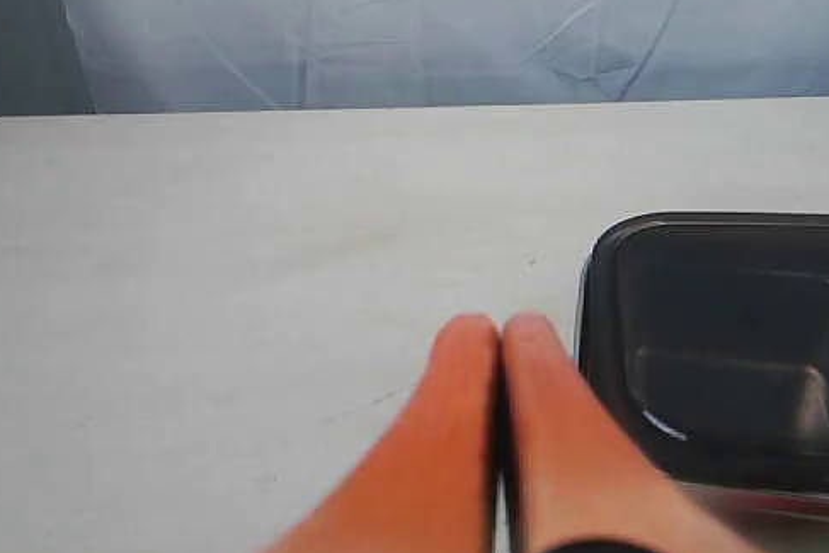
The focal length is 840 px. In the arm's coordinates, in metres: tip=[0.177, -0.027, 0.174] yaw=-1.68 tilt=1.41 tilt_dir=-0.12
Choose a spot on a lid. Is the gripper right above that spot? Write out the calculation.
Lid: pixel (782, 353)
Going straight down, the gripper lands: below the picture
Gap right in the picture ≈ 0.117 m
Gap up in the picture ≈ 0.156 m
Picture right, in the arm's axes = (cos(yaw), sin(yaw)) = (cos(-1.68), sin(-1.68)) = (-0.109, -0.994)
Picture up, in the arm's axes = (-sin(yaw), cos(yaw)) = (0.994, -0.109)
Move = gap right × picture right + gap up × picture up = 0.117 × (-0.109, -0.994) + 0.156 × (0.994, -0.109) = (0.142, -0.133) m
Target = tip + move = (0.177, -0.027) + (0.142, -0.133) = (0.319, -0.160) m
Distance to move = √(0.142² + (-0.133)²) = 0.195 m
Lined up (within 0.02 m)? 0.195 ≥ 0.02, so no
